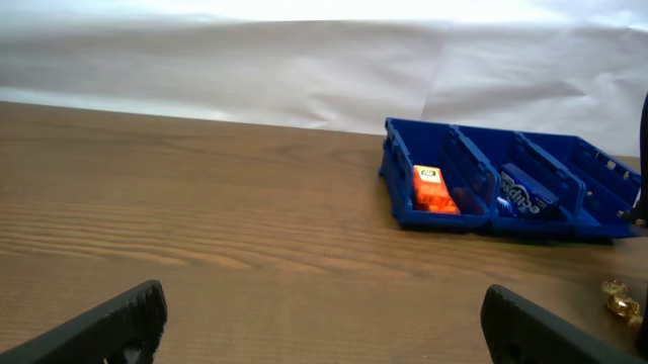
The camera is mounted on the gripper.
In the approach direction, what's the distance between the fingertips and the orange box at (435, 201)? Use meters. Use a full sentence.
The along-axis distance from the fingertips to the orange box at (435, 201) works out to 0.277 m.
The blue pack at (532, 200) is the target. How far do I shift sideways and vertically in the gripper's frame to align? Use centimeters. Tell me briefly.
Move the gripper 24.3 cm right and 12.2 cm down.
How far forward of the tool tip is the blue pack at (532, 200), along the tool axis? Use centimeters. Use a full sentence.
In the pointing direction, the distance still to close between the jaws and the blue pack at (532, 200) is 29.0 cm.
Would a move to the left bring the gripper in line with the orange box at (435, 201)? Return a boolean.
false
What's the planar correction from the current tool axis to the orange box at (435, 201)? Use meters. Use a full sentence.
It's 0.124 m right and 0.120 m down in the gripper's frame.
